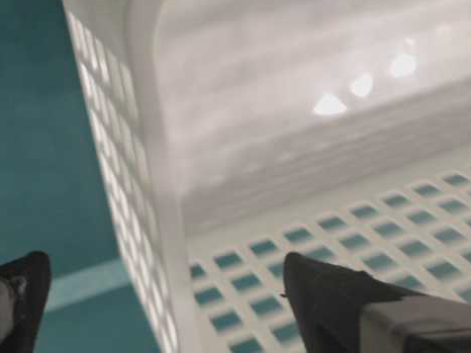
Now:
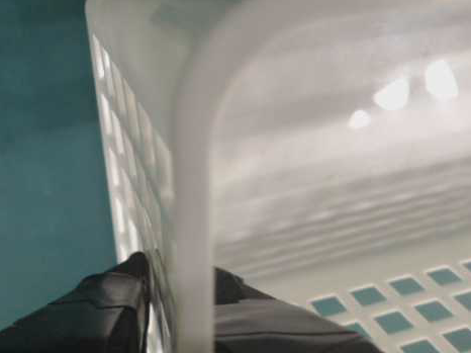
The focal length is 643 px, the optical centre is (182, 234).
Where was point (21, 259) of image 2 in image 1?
[67, 212]
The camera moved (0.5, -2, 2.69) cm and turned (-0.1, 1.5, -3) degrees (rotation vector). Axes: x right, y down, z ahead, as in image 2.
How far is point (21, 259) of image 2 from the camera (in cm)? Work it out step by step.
Match in image 1: (67, 212)
Lens distortion: small
With the camera's turn undone = (67, 212) rotated by (0.1, -1.5, 3) degrees = (51, 204)
Parallax in y = 204 - 259 = -55 px
Pixels from centre = 204 - 234 = -30 px
Depth = (focal length * move down - pixels from centre * move ahead) / parallax = (643 * (-2) - (-30) * 2.69) / (-55) = (-1286 - (-80.7)) / (-55) = -1205.3 / (-55) = 21.9 cm
